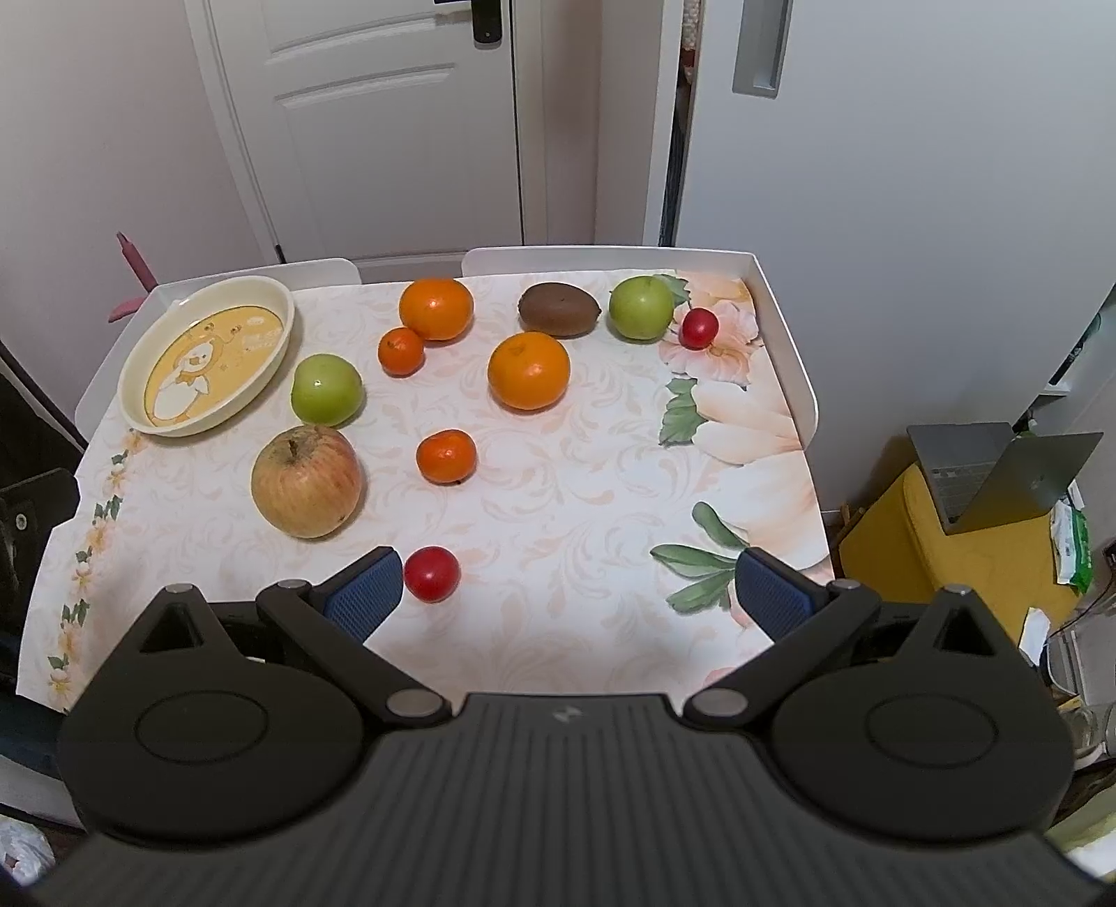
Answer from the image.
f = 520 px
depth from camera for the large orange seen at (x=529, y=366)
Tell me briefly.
Approximately 35 centimeters.
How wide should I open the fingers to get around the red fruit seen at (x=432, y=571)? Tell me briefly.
3 centimeters or so.
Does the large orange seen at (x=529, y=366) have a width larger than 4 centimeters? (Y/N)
Y
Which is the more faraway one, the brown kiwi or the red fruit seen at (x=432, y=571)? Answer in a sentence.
The brown kiwi is further away.
